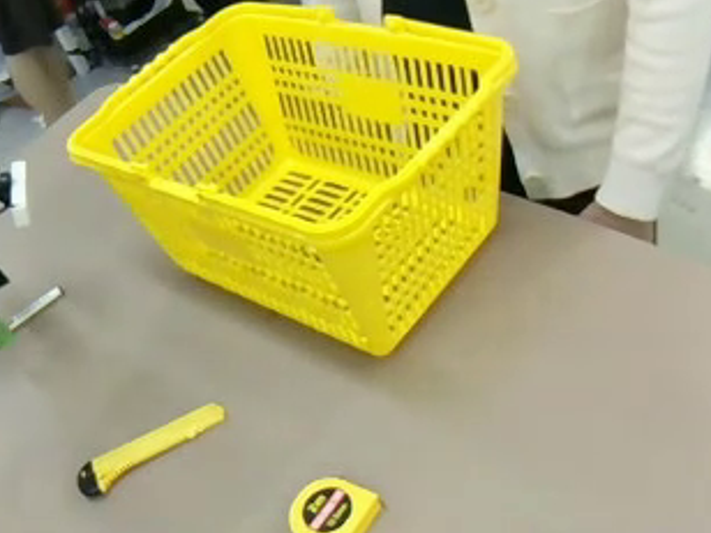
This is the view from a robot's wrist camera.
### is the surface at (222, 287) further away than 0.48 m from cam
Yes

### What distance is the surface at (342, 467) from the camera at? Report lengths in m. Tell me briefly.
Measured from the camera, the surface at (342, 467) is 0.655 m away.

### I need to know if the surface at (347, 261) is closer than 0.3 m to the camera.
No

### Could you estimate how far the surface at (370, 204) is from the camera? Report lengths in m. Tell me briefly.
The distance from the camera to the surface at (370, 204) is 0.574 m.

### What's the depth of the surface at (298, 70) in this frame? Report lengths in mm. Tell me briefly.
Along the camera's viewing axis, the surface at (298, 70) is 851 mm out.

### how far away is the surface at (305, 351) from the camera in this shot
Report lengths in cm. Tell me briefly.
In camera coordinates, the surface at (305, 351) has a depth of 75.3 cm.

